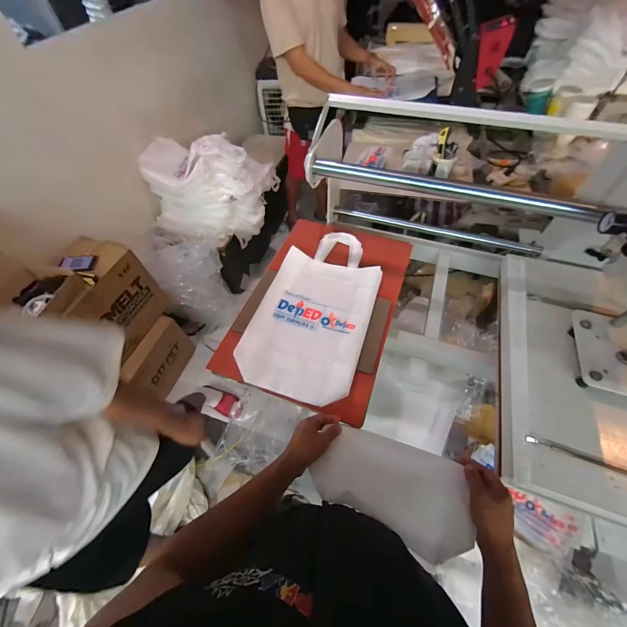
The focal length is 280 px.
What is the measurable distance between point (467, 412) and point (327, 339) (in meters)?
0.554

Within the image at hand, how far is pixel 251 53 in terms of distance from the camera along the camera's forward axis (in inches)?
81.22

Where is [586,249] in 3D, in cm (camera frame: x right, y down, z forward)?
(77.1, -18.0, 79.7)

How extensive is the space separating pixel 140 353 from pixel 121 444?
33.79 inches

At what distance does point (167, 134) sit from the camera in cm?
165.7

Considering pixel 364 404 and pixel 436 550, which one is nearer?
pixel 436 550

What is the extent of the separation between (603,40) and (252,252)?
2.135 meters

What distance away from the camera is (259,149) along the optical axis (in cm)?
240.5

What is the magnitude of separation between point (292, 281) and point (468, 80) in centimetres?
138.3

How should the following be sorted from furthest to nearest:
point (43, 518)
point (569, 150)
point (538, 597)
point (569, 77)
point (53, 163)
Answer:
point (569, 77) > point (569, 150) > point (53, 163) > point (538, 597) > point (43, 518)

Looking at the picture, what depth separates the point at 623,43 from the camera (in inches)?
54.29

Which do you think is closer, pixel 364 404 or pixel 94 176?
pixel 364 404

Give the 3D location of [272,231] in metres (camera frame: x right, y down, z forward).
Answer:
(-0.323, -0.647, 2.220)

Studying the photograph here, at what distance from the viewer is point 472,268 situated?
0.975 metres

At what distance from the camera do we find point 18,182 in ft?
3.417

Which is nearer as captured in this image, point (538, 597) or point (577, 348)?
point (577, 348)

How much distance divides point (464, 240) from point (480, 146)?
56.3 centimetres

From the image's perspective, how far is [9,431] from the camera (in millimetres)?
458

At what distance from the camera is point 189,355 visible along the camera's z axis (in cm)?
167.3

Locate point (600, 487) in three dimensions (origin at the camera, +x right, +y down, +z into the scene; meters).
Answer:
(0.520, 0.317, 0.512)

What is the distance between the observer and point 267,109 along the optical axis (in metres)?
2.396

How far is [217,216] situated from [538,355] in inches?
59.35

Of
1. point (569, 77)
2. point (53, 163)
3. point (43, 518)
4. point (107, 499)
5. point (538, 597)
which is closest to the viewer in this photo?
point (43, 518)
